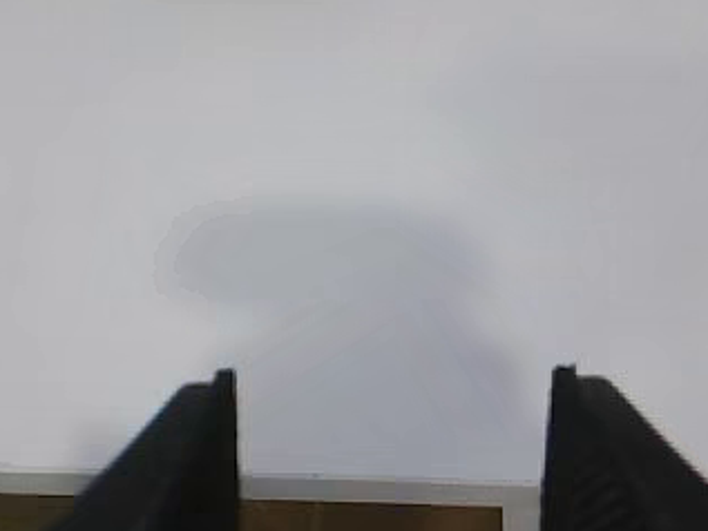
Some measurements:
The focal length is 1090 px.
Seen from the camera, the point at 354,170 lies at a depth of 38.9 cm.
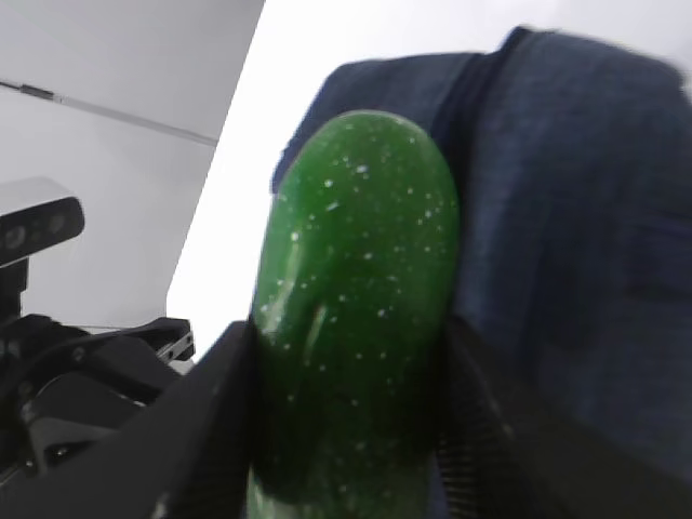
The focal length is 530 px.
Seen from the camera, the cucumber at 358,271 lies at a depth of 9.7 cm.
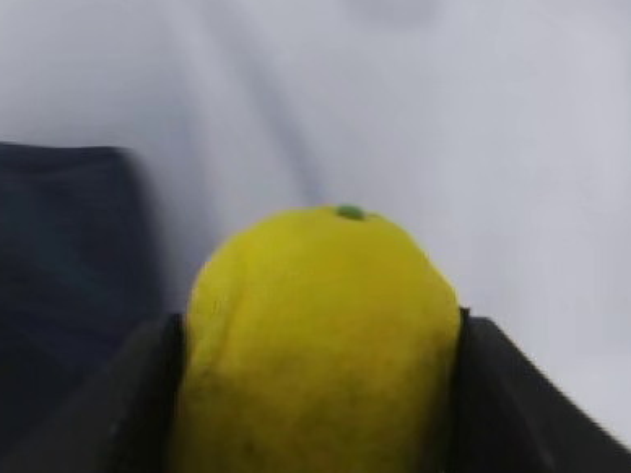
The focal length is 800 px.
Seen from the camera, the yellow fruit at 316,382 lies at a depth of 10.0 cm.
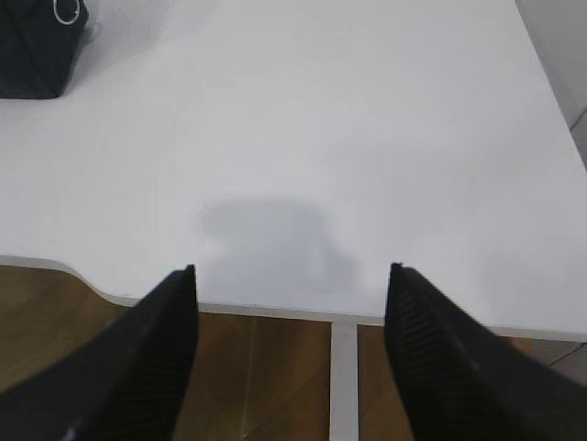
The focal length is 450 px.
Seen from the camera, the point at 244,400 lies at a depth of 96.2 cm.
